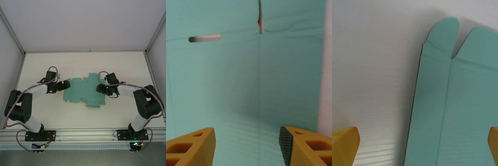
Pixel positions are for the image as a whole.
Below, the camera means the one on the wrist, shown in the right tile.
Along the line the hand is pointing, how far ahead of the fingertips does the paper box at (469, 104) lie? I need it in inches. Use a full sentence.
Along the tool axis, the paper box at (469, 104) sits beyond the tool tip by 2.5 inches.
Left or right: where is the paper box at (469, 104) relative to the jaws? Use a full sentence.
For alignment with the paper box at (469, 104), the direction of travel is right.
